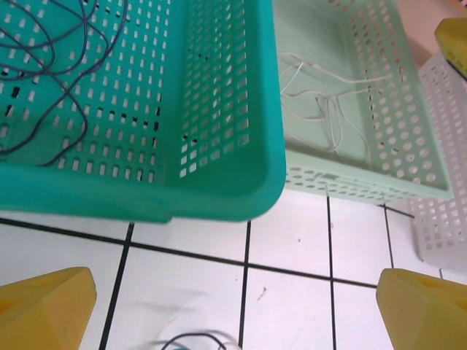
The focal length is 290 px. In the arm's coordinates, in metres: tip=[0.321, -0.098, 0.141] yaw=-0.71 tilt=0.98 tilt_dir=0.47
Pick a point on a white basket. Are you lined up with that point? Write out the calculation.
White basket: at (440, 224)
Going straight down, the gripper lands at: (139, 292)
Error right in the picture: about 0.330 m
Error up in the picture: about 0.081 m
Picture right, in the arm's axes = (cos(yaw), sin(yaw)) = (cos(-0.71), sin(-0.71)) = (0.758, -0.652)
Picture up, in the arm's axes = (-sin(yaw), cos(yaw)) = (0.652, 0.758)
Move = error right * picture right + error up * picture up = 0.330 * (0.758, -0.652) + 0.081 * (0.652, 0.758) = (0.303, -0.154) m
Target = tip + move = (0.321, -0.098) + (0.303, -0.154) = (0.624, -0.252) m
Distance to move = sqrt(0.303^2 + (-0.154)^2) = 0.340 m
Lined up (within 0.02 m)? 0.340 >= 0.02, so no
